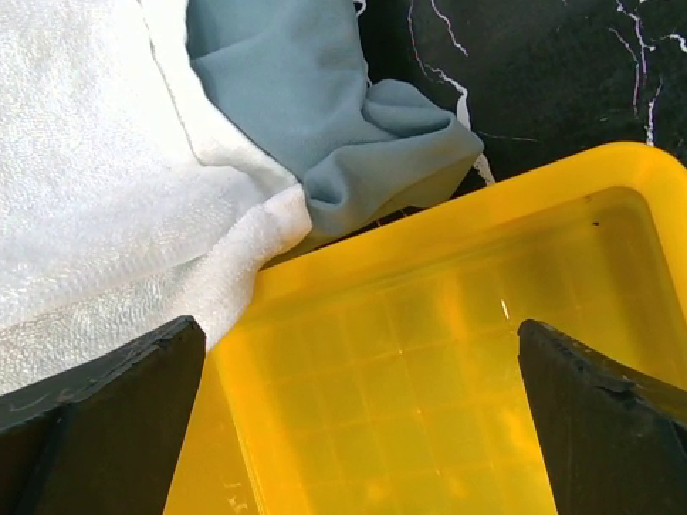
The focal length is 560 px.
Question: If something struck the white towel-like cloth at pixel (92, 207) on its left as seen in the photo, would the white towel-like cloth at pixel (92, 207) move toward the edge or the middle of the frame?
1: the middle
2: the edge
Answer: 1: the middle

Question: Which side should I shove the white towel-like cloth at pixel (92, 207) from, left or right, so it slides out of the frame across the more distant side edge?
1: left
2: right
Answer: 1: left

